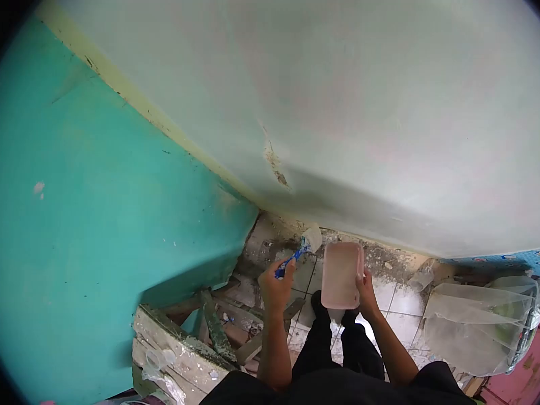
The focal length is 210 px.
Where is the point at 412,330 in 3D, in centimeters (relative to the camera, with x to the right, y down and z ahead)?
(101.2, 92.4, 101.8)

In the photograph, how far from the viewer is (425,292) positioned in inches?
42.18

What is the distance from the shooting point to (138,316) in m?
0.569

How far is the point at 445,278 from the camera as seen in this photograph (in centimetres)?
105.0

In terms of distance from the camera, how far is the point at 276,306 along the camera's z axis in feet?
1.376

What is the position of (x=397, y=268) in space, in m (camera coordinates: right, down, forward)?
(0.877, 0.457, 1.187)

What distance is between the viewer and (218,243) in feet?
3.734

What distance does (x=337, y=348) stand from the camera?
44.57 inches

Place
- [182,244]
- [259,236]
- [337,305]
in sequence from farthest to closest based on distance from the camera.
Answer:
[259,236]
[182,244]
[337,305]

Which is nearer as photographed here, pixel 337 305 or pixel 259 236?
pixel 337 305

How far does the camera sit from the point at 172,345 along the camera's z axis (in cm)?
50.2

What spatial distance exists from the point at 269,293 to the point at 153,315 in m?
0.483

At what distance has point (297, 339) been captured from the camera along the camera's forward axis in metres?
1.211

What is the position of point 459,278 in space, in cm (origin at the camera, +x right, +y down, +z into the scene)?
(139.5, 55.6, 97.3)

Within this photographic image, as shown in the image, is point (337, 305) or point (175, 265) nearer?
point (337, 305)

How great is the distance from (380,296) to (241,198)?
3.673 feet

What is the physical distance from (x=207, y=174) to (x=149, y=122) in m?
0.376

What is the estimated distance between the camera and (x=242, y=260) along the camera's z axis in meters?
1.494

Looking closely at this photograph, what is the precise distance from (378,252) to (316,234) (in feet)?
3.233

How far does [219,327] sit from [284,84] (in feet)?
2.633

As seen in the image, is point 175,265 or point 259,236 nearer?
point 175,265

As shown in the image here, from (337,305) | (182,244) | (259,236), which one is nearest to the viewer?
(337,305)

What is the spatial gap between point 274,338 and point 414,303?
1.277 meters
